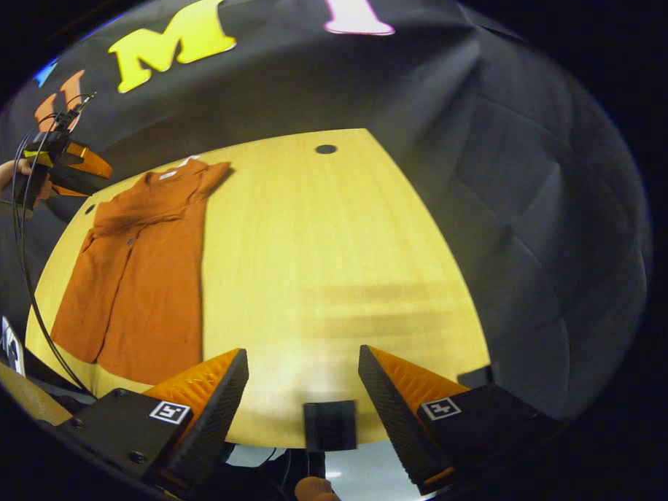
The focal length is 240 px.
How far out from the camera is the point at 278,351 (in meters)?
0.239

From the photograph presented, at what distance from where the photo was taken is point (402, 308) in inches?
10.57

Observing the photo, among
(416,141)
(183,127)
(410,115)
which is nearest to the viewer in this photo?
(183,127)

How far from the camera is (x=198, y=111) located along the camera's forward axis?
1.471 ft

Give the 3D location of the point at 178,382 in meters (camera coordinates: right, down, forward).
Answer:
(-0.074, 0.075, 0.079)

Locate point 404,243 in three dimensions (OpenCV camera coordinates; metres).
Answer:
(0.104, -0.011, 0.333)

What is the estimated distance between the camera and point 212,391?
79mm

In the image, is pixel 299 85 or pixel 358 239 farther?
pixel 299 85

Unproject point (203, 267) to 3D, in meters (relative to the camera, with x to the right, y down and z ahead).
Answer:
(-0.201, 0.029, 0.321)

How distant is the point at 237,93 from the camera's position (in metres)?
0.434

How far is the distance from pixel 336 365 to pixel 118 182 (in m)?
0.972

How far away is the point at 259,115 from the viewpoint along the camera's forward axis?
522 mm

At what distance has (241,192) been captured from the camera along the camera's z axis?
0.441 meters

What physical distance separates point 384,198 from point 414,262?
15.3 cm

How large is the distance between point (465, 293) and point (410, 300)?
81mm

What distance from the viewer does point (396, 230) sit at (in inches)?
13.81

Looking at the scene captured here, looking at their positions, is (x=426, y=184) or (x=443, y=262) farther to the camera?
(x=426, y=184)

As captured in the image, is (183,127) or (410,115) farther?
(410,115)

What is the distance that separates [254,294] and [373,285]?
15.6 cm

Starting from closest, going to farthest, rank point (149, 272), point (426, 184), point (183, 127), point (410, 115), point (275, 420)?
point (275, 420) → point (149, 272) → point (183, 127) → point (410, 115) → point (426, 184)

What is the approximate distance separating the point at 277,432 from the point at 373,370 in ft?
0.559

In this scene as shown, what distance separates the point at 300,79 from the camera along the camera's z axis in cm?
43.8

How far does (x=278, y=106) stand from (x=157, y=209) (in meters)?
0.432
